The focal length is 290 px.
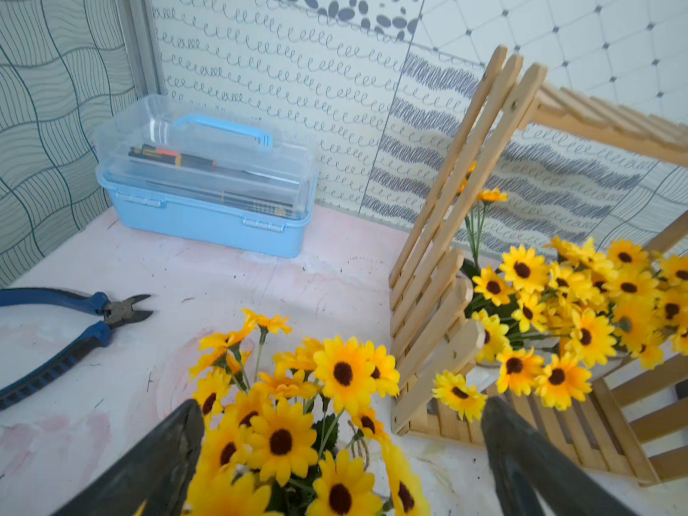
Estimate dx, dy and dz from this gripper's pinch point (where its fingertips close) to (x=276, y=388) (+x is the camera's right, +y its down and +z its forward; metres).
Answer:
(-0.038, 0.021, 0.070)

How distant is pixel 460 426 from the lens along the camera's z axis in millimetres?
302

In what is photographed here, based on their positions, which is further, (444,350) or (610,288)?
(610,288)

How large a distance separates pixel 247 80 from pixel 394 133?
0.824 feet

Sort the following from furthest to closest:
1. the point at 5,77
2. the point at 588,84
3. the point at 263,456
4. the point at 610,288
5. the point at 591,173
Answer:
the point at 591,173
the point at 588,84
the point at 5,77
the point at 610,288
the point at 263,456

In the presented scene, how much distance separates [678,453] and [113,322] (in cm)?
59.9

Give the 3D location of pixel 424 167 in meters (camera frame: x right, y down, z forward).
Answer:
(0.140, -0.148, 0.500)

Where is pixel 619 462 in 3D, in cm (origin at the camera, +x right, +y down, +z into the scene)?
(29.4, 20.4, 31.4)

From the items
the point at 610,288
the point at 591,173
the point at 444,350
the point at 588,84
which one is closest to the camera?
the point at 444,350

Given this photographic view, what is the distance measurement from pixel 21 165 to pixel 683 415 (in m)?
0.785

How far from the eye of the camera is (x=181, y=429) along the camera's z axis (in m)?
0.083

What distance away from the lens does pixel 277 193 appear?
37.1 cm

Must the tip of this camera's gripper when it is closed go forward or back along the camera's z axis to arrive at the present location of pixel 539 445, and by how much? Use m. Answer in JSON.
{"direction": "back", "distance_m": 0.024}

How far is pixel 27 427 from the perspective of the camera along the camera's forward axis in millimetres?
237

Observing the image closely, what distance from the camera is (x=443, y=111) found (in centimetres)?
44.2

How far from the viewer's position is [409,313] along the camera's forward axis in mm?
343

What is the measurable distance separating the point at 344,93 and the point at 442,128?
0.165 m

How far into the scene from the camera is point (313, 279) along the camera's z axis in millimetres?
413

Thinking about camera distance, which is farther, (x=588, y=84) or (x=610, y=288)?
(x=588, y=84)

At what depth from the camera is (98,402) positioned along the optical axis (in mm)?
259

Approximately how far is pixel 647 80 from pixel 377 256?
424 mm

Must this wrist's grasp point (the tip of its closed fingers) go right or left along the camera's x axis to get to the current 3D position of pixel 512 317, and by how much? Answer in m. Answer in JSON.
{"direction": "right", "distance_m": 0.130}

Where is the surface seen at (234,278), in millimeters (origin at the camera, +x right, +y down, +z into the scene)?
(-145, 26, 384)

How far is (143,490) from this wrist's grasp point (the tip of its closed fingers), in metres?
0.054

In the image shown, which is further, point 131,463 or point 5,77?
point 5,77

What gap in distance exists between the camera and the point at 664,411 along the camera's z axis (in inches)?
12.91

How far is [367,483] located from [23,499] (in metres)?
0.262
